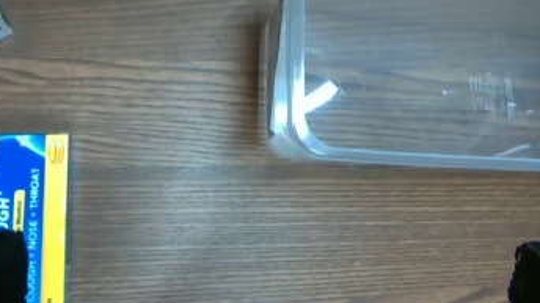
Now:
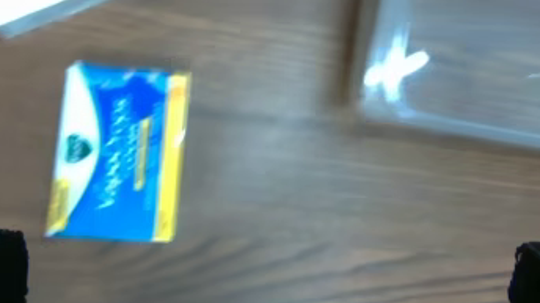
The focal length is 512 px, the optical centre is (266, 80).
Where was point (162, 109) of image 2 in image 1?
[40, 175]
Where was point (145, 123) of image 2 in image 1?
[20, 195]
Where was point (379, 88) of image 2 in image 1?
[289, 124]
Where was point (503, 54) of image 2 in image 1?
[412, 73]
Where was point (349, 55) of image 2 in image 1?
[254, 90]
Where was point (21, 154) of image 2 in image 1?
out of view
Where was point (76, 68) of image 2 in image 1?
out of view
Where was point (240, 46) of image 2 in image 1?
[131, 92]
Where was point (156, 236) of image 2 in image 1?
out of view
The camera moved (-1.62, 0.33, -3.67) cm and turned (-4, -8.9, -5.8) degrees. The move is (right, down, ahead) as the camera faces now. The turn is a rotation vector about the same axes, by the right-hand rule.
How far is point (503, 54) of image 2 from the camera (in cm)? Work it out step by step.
Same point in image 1: (412, 73)
Lens distortion: small
With the camera's turn undone = (412, 73) rotated by (4, 8.9, 5.8) degrees = (505, 56)
Parallax in x = 505 - 503 = 2 px, too small to triangulate
Depth by eye ≈ 41.3 cm
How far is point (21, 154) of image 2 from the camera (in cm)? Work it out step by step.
Same point in image 1: out of view, so can't triangulate
Depth by eye ≈ 35.7 cm
